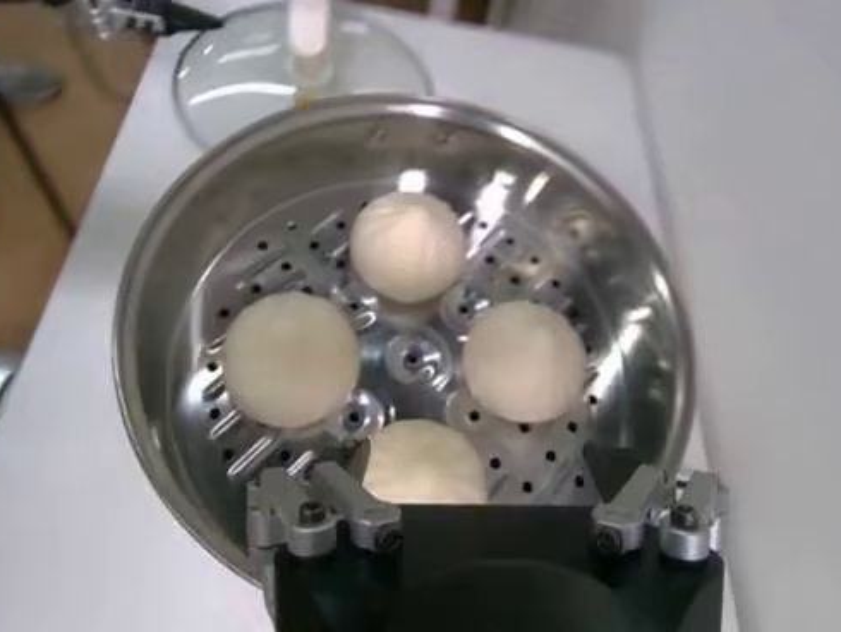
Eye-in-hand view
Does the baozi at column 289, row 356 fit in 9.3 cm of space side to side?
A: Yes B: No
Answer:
A
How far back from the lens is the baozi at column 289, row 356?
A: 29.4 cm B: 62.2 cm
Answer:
A
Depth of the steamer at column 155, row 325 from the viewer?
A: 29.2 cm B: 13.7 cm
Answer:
A
